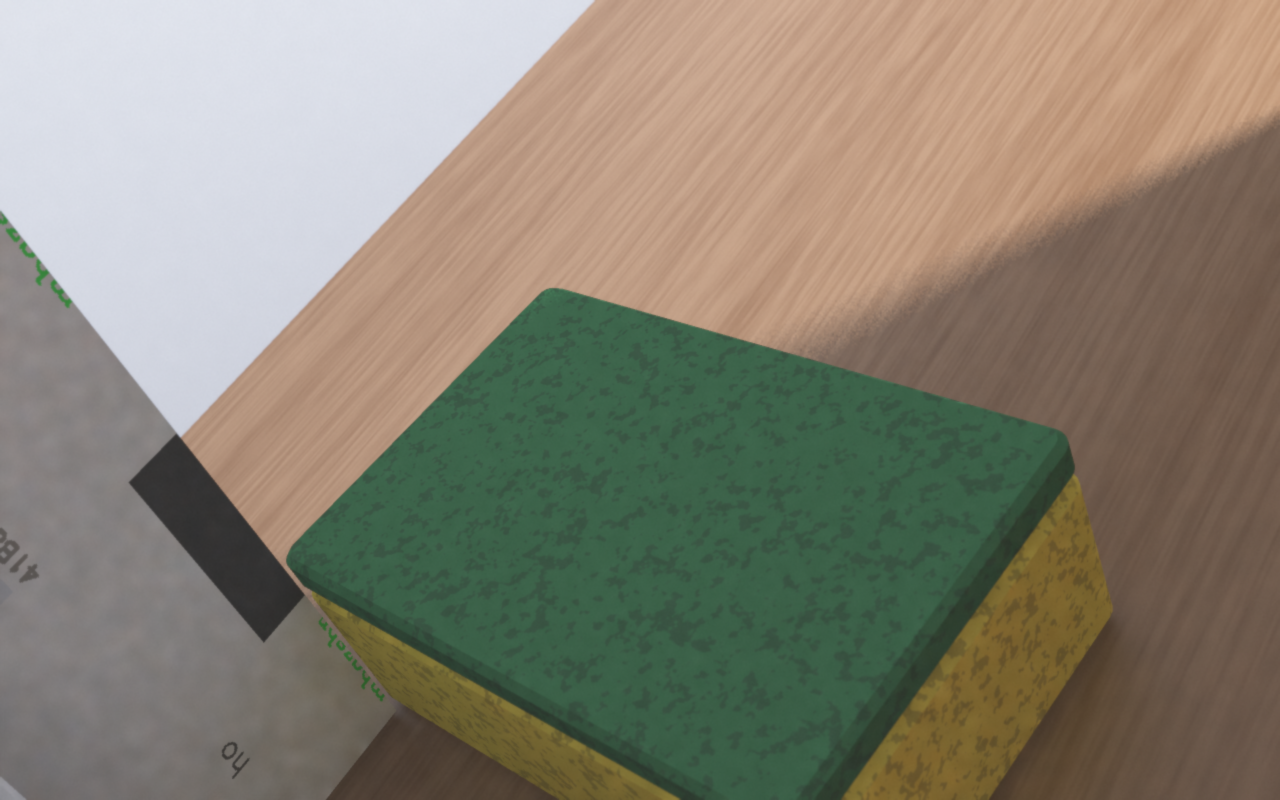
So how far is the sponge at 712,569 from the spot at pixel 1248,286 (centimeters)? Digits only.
9.8
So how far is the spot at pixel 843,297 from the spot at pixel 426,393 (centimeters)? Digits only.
7.6
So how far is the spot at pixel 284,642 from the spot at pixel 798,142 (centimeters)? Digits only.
14.0
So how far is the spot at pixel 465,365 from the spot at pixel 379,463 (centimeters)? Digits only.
6.8
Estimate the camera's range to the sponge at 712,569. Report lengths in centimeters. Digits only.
17.5
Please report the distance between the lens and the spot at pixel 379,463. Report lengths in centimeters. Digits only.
21.1
